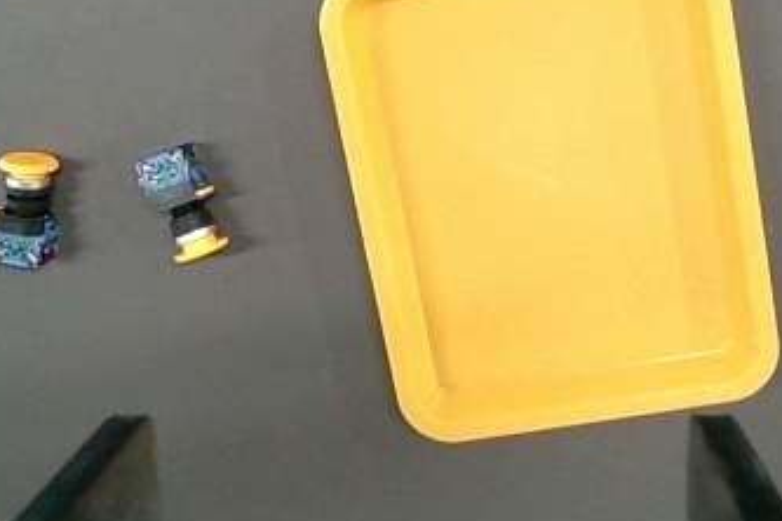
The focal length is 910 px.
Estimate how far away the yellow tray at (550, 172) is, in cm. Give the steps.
Real size ≈ 26.7 cm
Edges: (357, 215), (753, 149)
Size in the image = √((753 − 357)² + (215 − 149)²) = 401 px
Distance from the camera = focal length × real size / size in the image = 910 × 26.7 / 401 = 60.6 cm
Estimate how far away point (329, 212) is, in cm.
65.0
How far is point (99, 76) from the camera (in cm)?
64.7
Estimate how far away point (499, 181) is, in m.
0.634
